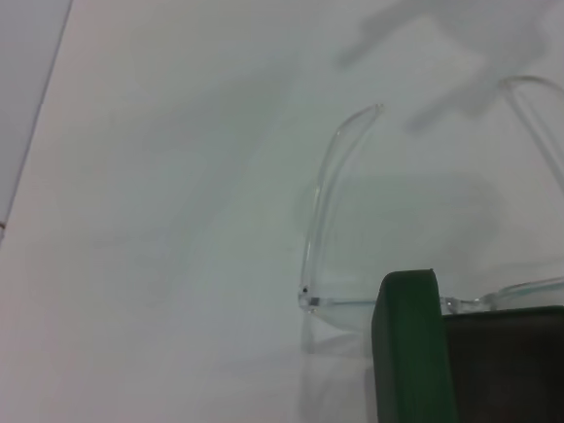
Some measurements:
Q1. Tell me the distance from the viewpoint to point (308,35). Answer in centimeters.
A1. 39.4cm

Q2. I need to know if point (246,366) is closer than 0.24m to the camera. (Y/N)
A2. N

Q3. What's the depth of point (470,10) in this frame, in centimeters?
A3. 35.4cm

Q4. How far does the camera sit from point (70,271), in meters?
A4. 0.386m

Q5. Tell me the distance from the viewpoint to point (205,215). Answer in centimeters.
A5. 35.9cm

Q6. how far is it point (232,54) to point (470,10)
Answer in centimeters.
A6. 15.7cm

